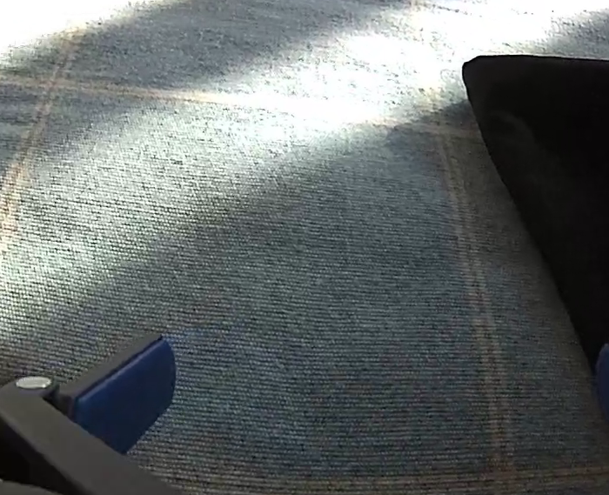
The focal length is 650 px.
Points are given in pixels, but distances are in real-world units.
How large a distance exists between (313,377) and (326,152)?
0.295 ft

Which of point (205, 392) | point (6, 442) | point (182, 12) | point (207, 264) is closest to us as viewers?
point (6, 442)

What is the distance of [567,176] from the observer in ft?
0.758

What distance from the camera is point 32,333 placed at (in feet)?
0.588

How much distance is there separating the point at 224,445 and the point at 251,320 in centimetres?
4.0

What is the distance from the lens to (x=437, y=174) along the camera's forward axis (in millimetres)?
241

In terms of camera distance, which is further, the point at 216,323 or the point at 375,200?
the point at 375,200

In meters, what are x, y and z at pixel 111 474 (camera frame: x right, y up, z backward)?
(-0.024, -0.028, -0.074)

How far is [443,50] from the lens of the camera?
0.294 metres

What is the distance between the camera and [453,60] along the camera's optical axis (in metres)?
0.290

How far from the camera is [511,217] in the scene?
234 mm

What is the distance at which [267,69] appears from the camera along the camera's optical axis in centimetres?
26.5

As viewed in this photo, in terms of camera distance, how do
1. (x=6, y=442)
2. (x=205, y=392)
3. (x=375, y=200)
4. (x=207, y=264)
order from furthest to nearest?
(x=375, y=200)
(x=207, y=264)
(x=205, y=392)
(x=6, y=442)

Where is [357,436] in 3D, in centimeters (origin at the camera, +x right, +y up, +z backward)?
(1.4, -5.3, -17.7)

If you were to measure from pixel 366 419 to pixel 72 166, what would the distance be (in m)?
0.130

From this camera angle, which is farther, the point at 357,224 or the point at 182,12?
the point at 182,12

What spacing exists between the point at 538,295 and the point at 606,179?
58 mm

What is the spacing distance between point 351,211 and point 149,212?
69 millimetres

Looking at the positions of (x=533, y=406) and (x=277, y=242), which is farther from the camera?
(x=277, y=242)

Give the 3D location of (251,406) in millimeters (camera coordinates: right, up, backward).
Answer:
(-15, -45, -178)

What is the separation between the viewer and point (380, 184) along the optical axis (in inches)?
9.16

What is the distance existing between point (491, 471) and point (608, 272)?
0.270 feet

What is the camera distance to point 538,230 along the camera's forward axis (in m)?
0.221
